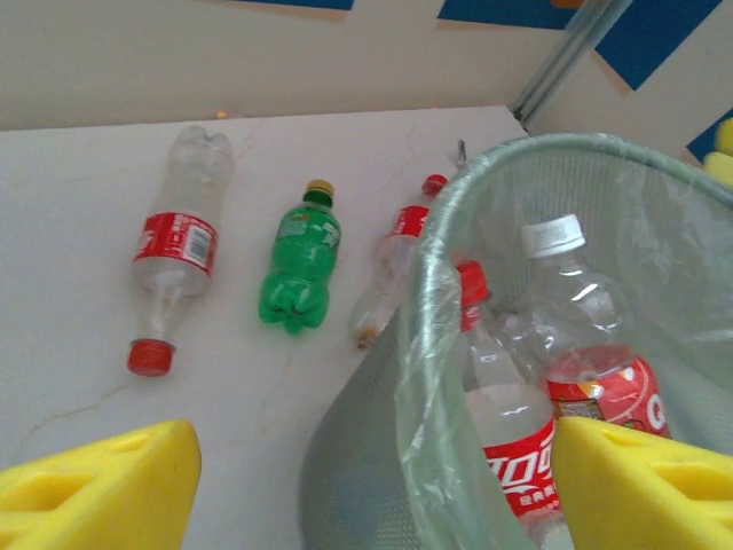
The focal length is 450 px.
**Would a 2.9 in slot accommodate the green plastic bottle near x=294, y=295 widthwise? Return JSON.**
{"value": true}

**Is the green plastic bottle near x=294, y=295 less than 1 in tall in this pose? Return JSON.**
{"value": false}

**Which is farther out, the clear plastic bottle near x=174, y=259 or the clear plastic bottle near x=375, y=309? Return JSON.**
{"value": "clear plastic bottle near x=375, y=309"}

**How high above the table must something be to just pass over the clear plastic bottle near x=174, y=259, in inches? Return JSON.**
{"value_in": 2.4}

